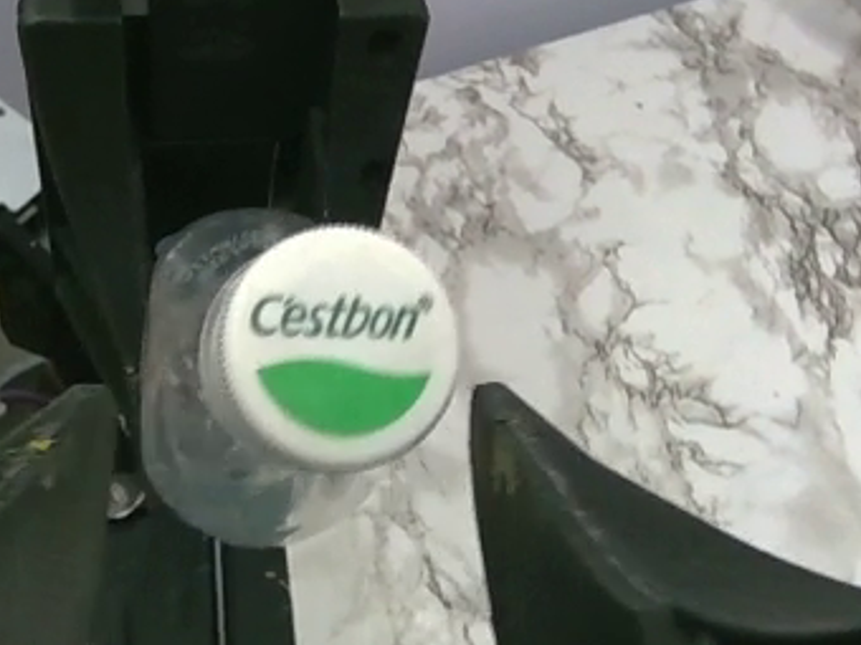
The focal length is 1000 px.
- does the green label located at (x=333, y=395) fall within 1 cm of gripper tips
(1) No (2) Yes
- (1)
